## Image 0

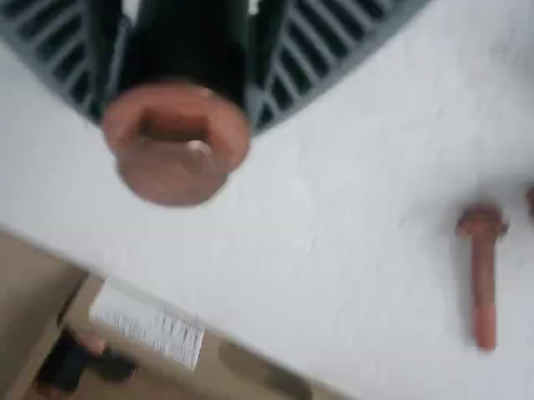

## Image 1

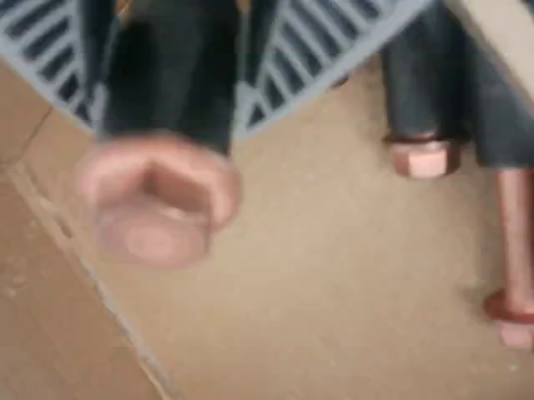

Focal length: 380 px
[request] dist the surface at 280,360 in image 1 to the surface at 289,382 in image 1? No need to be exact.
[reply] About 10 millimetres.
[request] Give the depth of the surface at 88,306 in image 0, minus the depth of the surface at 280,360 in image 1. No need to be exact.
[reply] 142 millimetres.
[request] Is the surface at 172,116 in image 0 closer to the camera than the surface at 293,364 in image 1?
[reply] Yes.
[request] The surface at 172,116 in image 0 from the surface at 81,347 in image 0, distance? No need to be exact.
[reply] About 263 millimetres.
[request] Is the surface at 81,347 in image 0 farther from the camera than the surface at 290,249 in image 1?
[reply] Yes.
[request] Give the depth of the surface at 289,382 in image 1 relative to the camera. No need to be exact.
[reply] About 162 millimetres.
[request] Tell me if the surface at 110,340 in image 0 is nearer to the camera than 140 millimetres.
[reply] No.
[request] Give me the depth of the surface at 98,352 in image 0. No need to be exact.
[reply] About 289 millimetres.
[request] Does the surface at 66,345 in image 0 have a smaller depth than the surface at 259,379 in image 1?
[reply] No.
